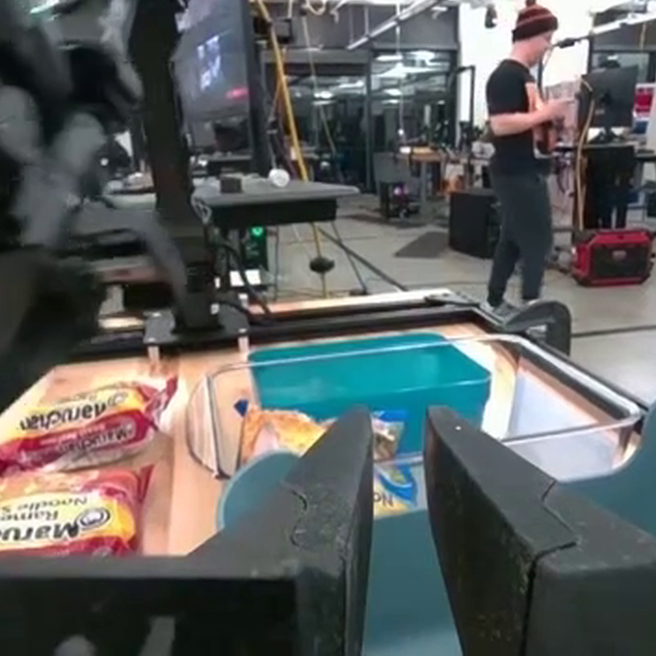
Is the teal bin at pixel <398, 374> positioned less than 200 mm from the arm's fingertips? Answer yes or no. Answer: No.
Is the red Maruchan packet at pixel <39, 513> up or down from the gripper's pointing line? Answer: Down.
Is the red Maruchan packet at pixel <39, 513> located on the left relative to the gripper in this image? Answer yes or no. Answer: Yes.
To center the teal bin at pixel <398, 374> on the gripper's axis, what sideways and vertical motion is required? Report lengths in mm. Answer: Right 31 mm, then down 160 mm.
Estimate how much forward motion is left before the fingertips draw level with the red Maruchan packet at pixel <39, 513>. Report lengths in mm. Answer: 194 mm.
